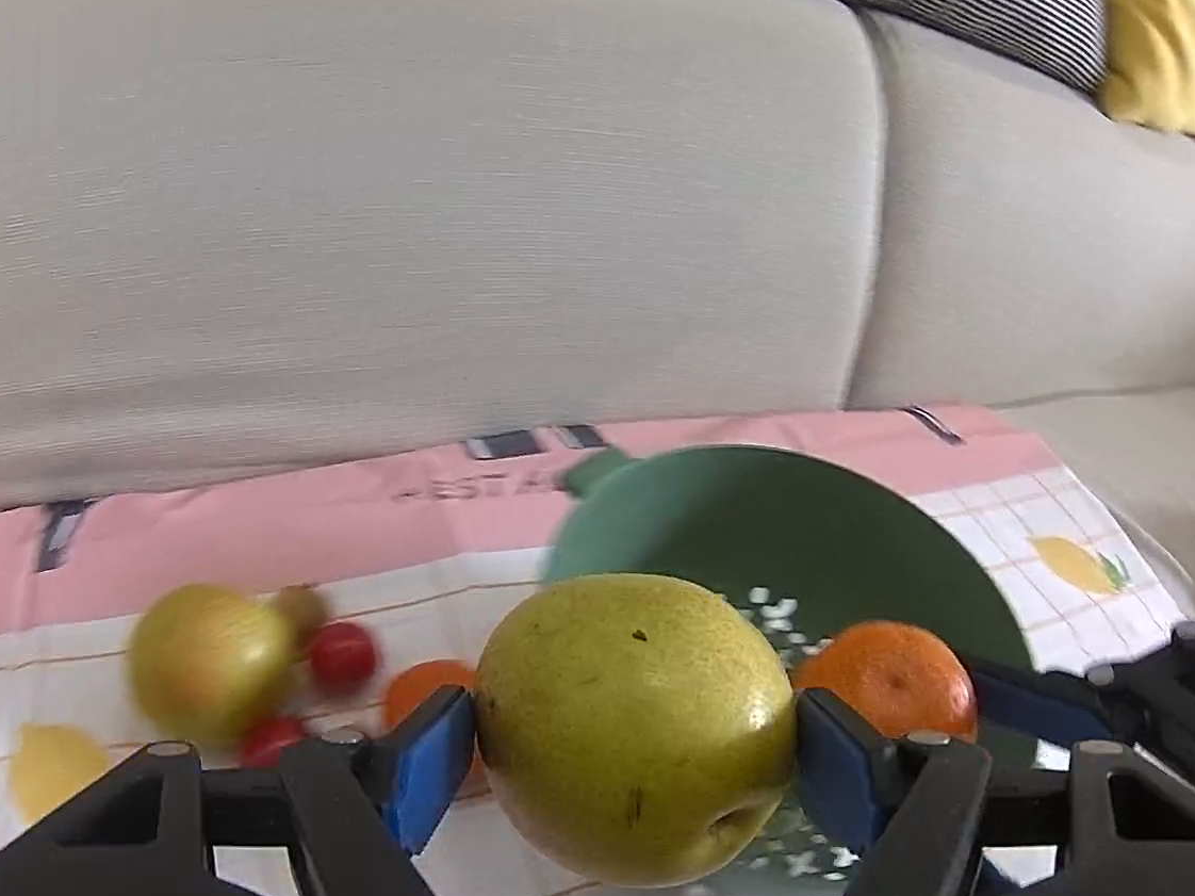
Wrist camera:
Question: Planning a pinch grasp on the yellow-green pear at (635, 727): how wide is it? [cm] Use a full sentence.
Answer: The real width of the yellow-green pear at (635, 727) is roughly 5.5 cm.

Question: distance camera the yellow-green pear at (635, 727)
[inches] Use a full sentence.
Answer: The yellow-green pear at (635, 727) lies at roughly 4.7 in from the camera.

